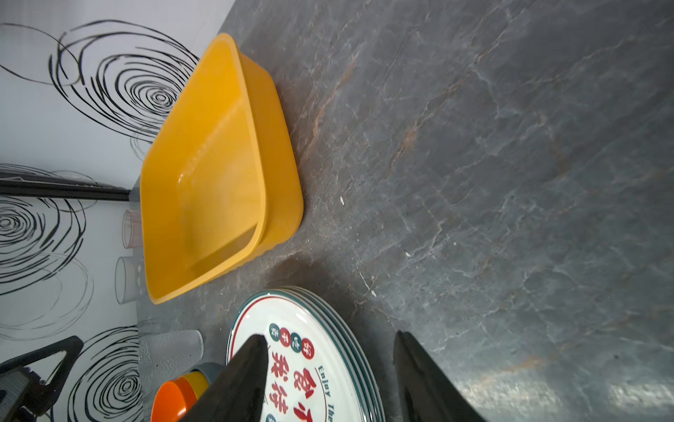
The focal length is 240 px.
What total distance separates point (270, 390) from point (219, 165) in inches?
12.28

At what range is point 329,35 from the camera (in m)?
0.262

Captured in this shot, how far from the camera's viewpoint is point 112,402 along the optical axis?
0.633 m

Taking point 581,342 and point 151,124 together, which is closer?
point 581,342

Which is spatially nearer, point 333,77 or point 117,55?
point 333,77

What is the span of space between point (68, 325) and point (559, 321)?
3.250 feet

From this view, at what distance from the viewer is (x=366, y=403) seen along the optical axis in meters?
0.181

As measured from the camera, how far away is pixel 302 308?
0.713 ft

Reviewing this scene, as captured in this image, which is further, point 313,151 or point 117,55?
point 117,55

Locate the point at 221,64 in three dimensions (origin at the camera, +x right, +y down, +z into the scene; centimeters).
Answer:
(-13.6, -17.1, 29.8)

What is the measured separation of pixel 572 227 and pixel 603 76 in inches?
3.22

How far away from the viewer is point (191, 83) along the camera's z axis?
318 millimetres

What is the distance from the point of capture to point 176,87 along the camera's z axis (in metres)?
0.551

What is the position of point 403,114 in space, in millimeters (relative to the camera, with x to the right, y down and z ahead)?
(65, -78, 207)

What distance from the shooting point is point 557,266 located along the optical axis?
0.470 feet

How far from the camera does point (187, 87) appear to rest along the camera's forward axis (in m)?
0.322

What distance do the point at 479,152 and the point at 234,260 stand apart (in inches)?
9.00
